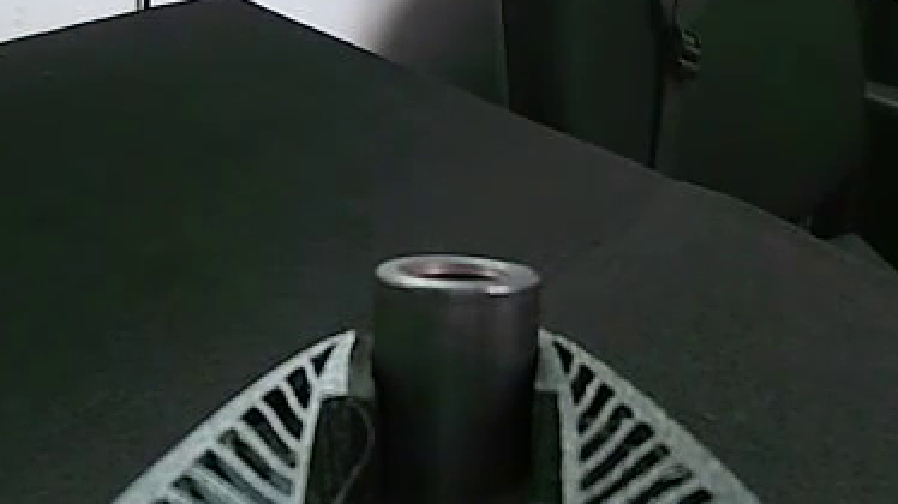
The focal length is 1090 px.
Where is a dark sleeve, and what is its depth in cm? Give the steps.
Pixel: (447, 416)
Endpoints: (380, 428), (531, 428)
Size in the image = 531 − 380 = 151 px
Physical size ≈ 1.8 cm
Distance = focal length × physical size / size in the image = 1090 × 1.8 / 151 = 13.0 cm
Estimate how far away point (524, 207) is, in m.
0.47
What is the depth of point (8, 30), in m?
0.56
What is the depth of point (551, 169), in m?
0.50
